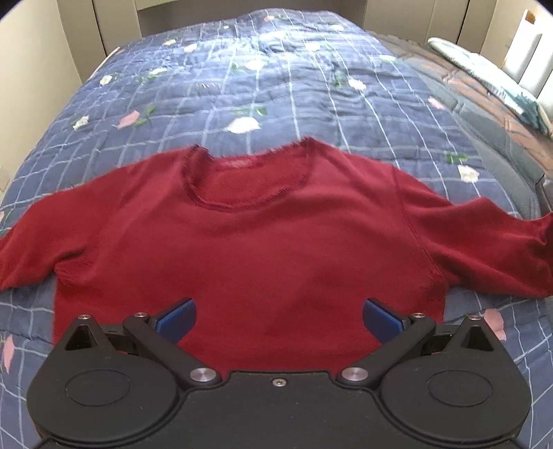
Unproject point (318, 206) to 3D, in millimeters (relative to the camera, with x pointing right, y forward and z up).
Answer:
(39, 262, 33)

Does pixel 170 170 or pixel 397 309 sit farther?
pixel 170 170

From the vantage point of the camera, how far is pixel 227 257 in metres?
0.244

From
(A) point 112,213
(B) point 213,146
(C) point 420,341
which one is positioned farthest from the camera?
(B) point 213,146

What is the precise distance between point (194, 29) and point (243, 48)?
0.405 m

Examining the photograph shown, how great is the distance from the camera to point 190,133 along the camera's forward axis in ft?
1.173

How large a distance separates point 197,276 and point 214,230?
52mm

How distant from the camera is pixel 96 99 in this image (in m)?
0.455

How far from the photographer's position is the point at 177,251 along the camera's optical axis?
24.8 cm

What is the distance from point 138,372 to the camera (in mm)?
55

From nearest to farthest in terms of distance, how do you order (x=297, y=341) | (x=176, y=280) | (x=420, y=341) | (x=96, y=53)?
(x=420, y=341)
(x=297, y=341)
(x=176, y=280)
(x=96, y=53)

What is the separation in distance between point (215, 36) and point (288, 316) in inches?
35.50

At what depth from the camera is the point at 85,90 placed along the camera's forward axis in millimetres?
503

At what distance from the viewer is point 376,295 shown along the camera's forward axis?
216 millimetres

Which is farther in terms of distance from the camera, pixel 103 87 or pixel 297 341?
pixel 103 87

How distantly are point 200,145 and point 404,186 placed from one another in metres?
0.276

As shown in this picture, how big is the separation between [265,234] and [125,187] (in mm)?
201

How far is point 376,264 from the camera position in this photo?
228 millimetres

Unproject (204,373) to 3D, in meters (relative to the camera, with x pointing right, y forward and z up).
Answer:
(-0.020, 0.061, -0.036)

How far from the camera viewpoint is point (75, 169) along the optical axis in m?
0.323

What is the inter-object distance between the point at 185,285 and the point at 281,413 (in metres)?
0.203

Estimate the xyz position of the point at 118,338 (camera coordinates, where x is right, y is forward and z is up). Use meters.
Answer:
(-0.063, 0.082, -0.039)

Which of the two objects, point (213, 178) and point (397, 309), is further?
point (213, 178)
